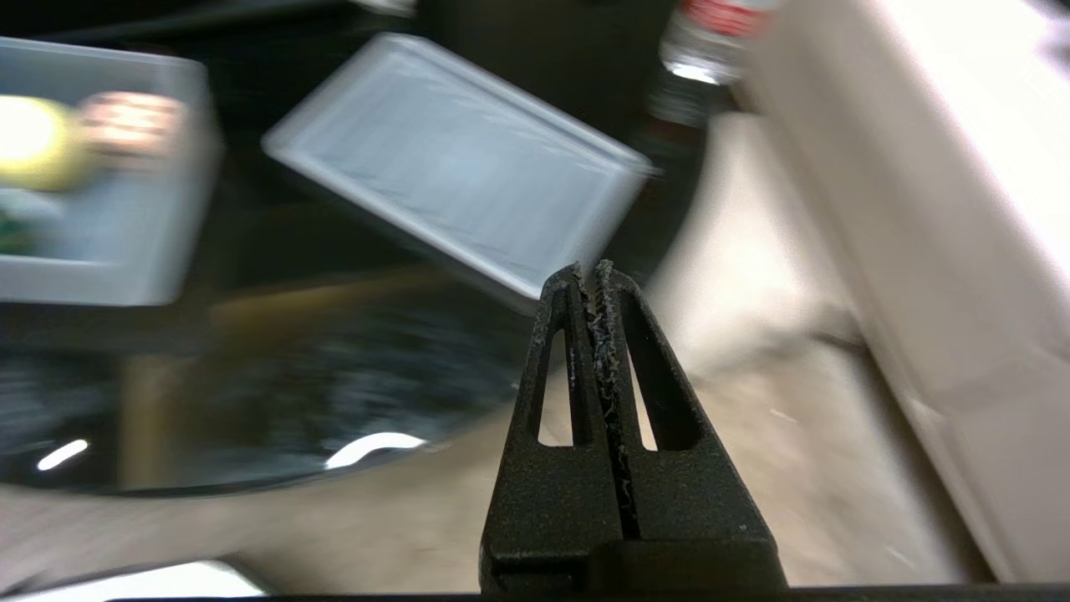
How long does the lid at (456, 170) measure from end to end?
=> 30.3cm
